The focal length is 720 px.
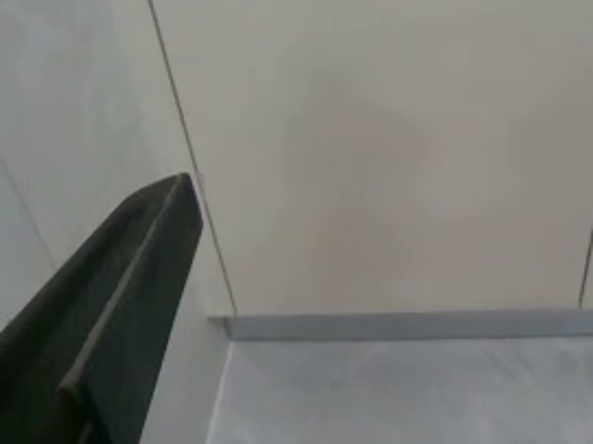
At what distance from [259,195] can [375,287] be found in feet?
0.55

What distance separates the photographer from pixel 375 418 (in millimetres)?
826

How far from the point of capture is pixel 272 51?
615 millimetres

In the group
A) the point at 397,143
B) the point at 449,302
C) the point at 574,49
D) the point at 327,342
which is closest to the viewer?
the point at 574,49

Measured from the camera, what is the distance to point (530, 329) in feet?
2.87

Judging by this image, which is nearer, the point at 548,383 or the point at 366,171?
the point at 366,171

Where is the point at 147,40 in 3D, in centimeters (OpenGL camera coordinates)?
(-12.2, 15.1, -62.2)

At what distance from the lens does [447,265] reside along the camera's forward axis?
75.2 centimetres

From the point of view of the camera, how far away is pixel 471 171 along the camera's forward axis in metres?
0.67

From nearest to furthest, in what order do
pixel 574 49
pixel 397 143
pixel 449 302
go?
pixel 574 49 → pixel 397 143 → pixel 449 302

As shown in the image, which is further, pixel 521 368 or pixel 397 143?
pixel 521 368

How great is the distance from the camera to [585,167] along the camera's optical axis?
25.75 inches

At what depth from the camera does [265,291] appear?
2.617 ft

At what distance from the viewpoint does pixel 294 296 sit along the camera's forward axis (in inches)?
31.44

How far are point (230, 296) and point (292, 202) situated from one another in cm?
15.2

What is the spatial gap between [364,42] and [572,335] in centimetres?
50.0

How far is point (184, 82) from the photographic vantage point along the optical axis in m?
0.64

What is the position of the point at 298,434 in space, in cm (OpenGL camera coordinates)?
(0.3, -24.4, -82.1)

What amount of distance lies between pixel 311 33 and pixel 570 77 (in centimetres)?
22.6

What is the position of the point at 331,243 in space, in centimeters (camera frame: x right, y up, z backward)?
(3.7, -2.4, -74.5)

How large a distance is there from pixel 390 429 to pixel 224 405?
19.7 cm

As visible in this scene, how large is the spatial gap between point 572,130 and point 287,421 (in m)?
0.46

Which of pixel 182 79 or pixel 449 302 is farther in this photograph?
pixel 449 302
